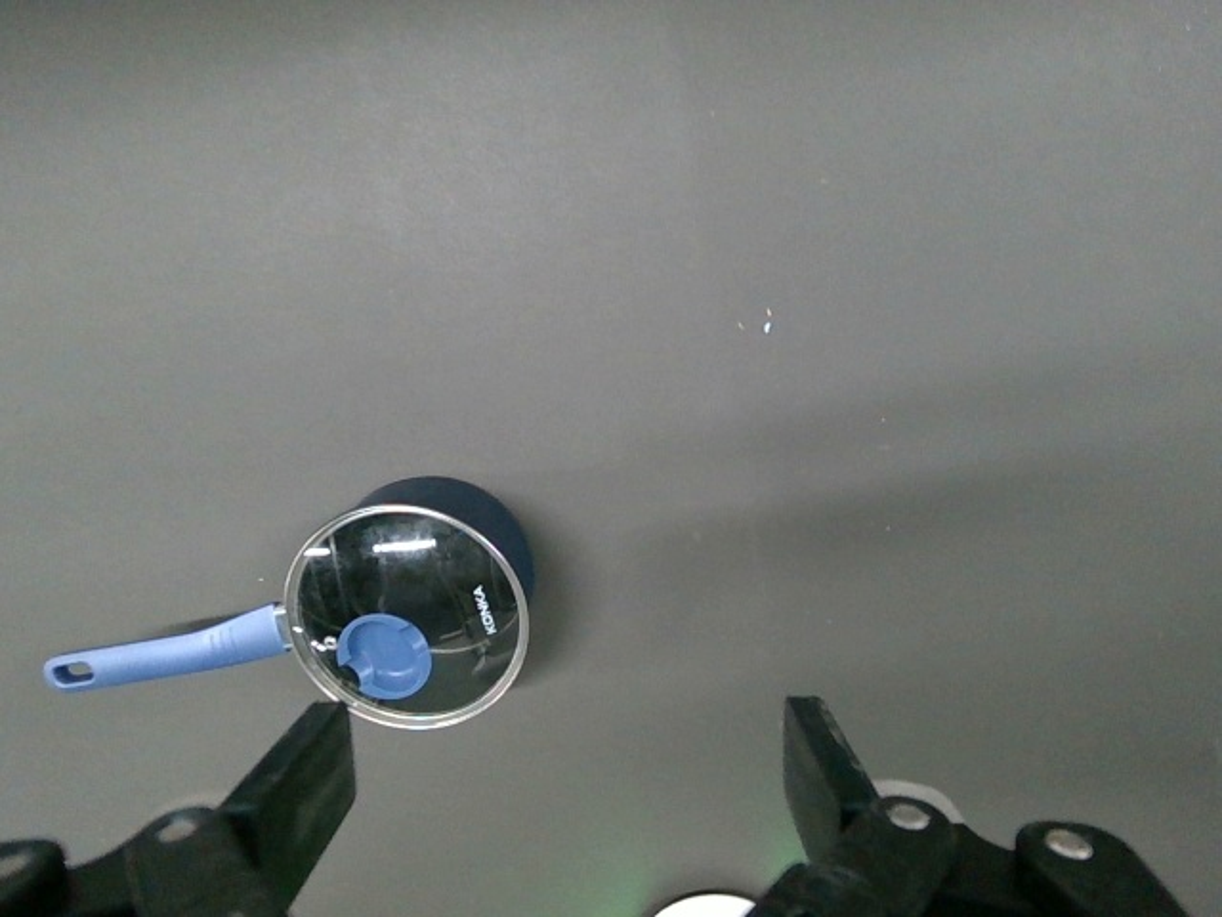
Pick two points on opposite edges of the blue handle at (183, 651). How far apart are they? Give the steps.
Actual size ≈ 17.5 cm
Edge pixels: (50, 683), (279, 628)
Apparent size = √((279 − 50)² + (683 − 628)²) = 236 px
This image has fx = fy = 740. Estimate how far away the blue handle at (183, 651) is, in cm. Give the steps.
Depth = focal length × actual size / apparent size = 740 × 17.5 / 236 = 54.9 cm
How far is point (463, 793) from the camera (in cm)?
64.4
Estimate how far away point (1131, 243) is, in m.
0.504
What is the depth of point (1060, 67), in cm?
47.6
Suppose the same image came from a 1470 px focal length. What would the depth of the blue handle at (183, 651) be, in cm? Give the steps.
Depth = focal length × actual size / apparent size = 1470 × 17.5 / 236 = 109.0 cm
